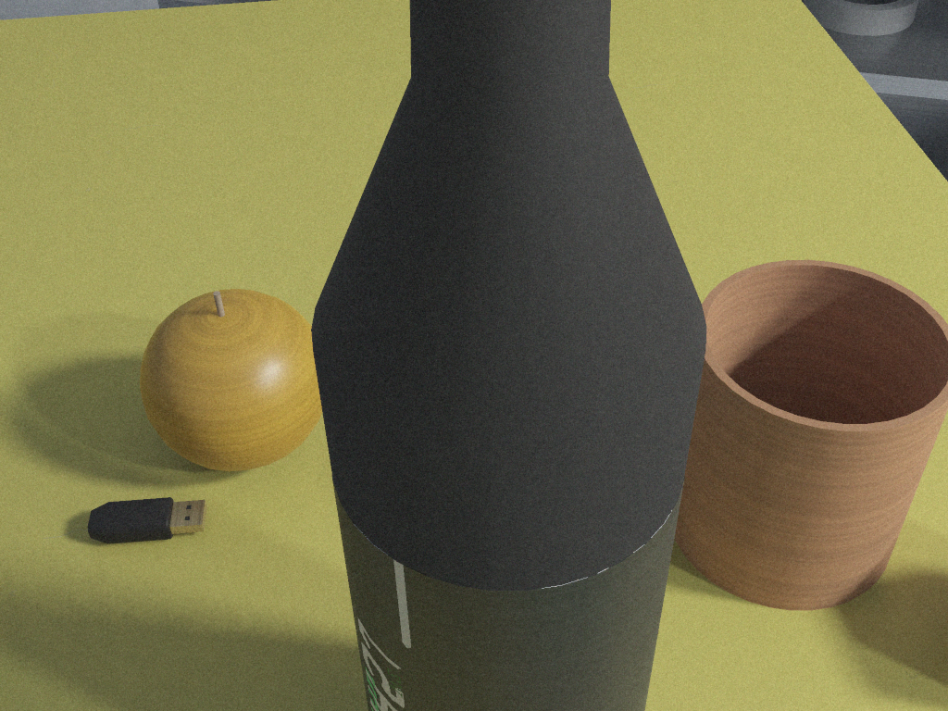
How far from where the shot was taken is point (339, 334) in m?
0.20

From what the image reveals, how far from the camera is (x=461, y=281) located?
0.577 feet

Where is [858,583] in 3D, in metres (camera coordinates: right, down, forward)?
(0.132, 0.078, 0.378)

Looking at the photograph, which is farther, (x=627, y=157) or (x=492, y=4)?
(x=627, y=157)

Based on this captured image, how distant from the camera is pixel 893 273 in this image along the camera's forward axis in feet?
1.70

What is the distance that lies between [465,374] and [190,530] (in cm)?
25.6

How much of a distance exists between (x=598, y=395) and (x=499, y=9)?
0.213 ft

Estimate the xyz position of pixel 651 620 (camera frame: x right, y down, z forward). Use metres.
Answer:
(0.040, 0.059, 0.246)

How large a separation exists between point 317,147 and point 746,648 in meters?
0.37

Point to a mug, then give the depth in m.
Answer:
[797, 476], 0.337 m

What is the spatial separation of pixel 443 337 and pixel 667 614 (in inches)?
9.17

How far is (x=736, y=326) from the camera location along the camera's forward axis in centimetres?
39.0

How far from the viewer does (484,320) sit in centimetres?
17.7

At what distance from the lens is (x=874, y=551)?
0.37m

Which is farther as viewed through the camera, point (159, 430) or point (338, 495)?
point (159, 430)

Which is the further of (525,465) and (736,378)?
(736,378)

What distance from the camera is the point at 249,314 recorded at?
404 mm

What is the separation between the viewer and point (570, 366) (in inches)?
7.11
